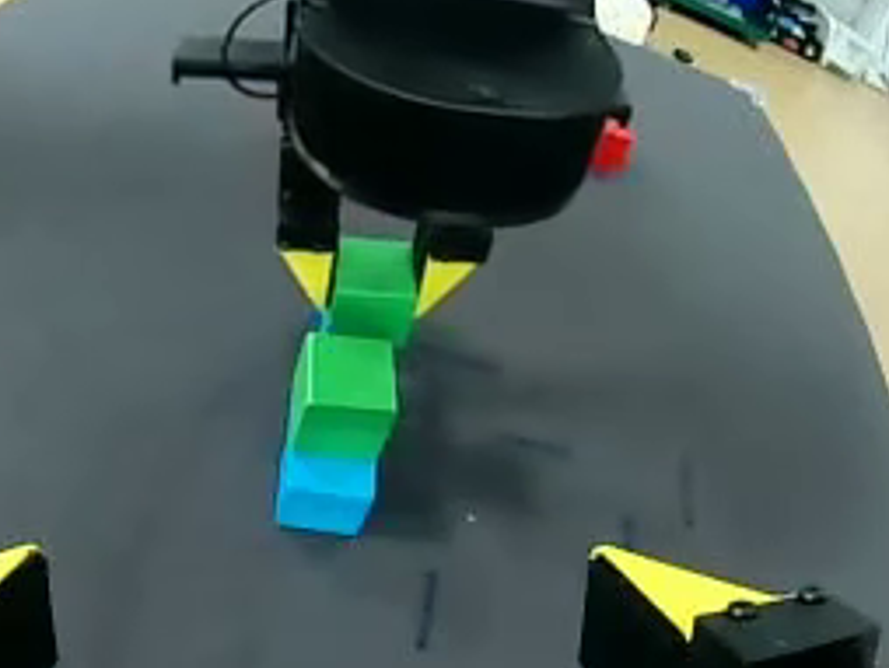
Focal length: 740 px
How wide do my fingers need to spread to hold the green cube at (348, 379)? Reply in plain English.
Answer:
For the green cube at (348, 379), the width is 1.3 inches.
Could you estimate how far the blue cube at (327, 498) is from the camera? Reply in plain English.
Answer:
From the viewpoint of this photo, the blue cube at (327, 498) is 9.6 inches away.
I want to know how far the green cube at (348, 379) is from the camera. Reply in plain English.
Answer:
Looking through the camera, the green cube at (348, 379) is about 9.3 inches away.
